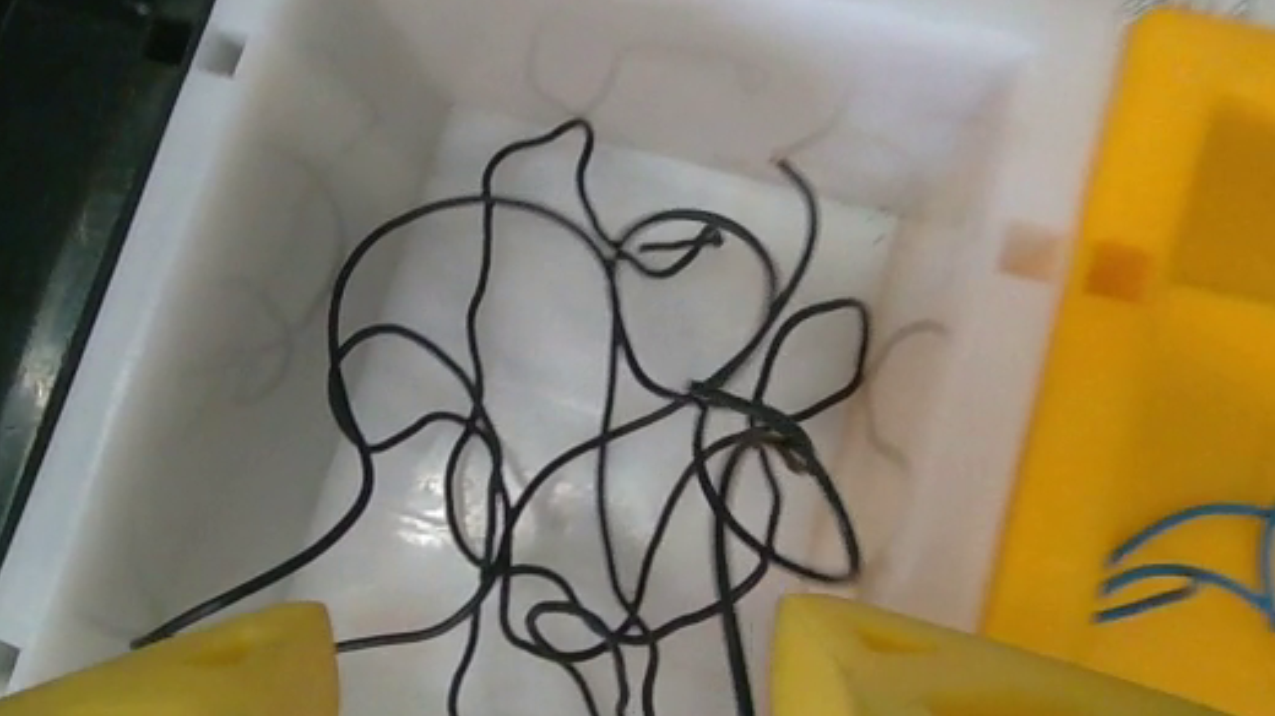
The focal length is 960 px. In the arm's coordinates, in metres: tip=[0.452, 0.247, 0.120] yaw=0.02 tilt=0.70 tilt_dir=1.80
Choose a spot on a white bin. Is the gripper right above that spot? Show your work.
White bin: at (413, 20)
Going straight down, the gripper lands at: (635, 580)
Gap right in the image: about -0.030 m
Gap up in the image: about 0.096 m
Image right, in the arm's axes = (cos(yaw), sin(yaw)) = (cos(0.02), sin(0.02)) = (1.000, 0.020)
Image up, in the arm's axes = (-sin(yaw), cos(yaw)) = (-0.020, 1.000)
Move = gap right * image right + gap up * image up = -0.030 * (1.000, 0.020) + 0.096 * (-0.020, 1.000) = (-0.032, 0.095) m
Goal = tip + move = (0.452, 0.247) + (-0.032, 0.095) = (0.420, 0.342) m
Distance to move = sqrt((-0.032)^2 + 0.095^2) = 0.100 m
Lined up (within 0.02 m)? 0.100 >= 0.02, so no
